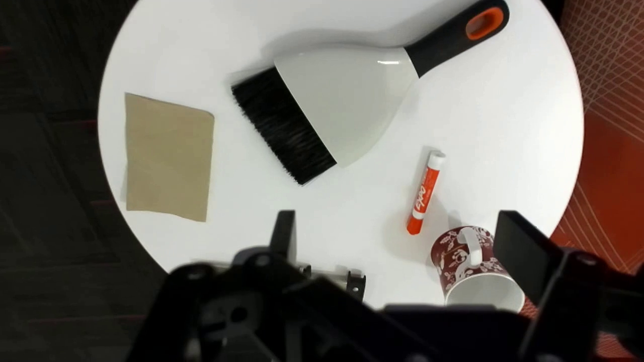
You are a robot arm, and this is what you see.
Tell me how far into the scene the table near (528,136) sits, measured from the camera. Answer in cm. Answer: 43.3
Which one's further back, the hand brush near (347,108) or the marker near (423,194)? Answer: marker
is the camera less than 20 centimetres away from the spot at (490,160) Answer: nope
